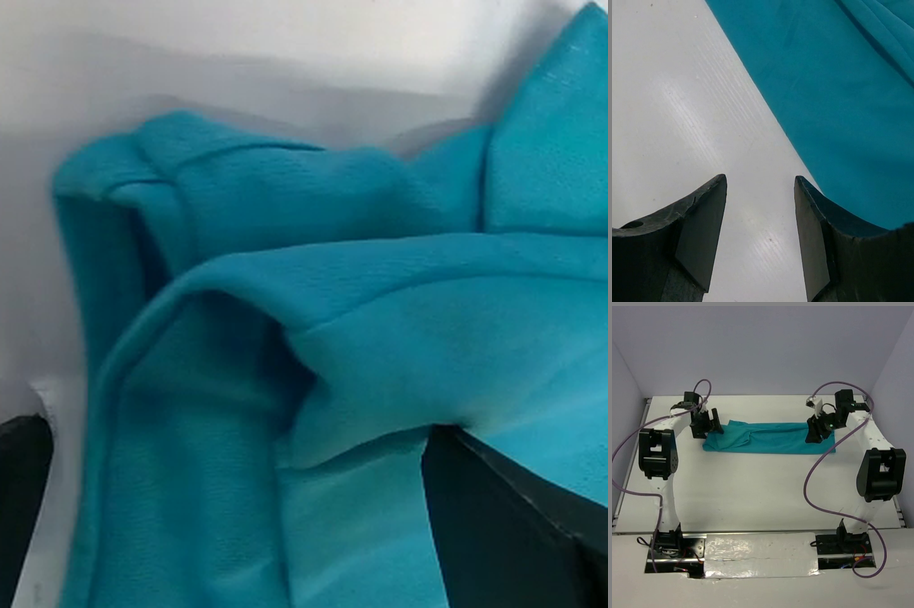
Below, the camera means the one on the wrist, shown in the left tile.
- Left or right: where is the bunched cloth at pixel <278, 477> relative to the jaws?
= right
